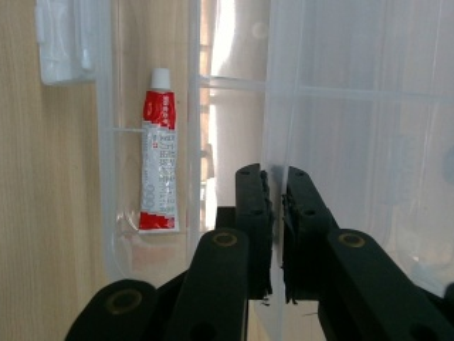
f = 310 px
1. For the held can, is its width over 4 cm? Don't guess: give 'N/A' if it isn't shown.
N/A
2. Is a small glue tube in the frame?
Yes
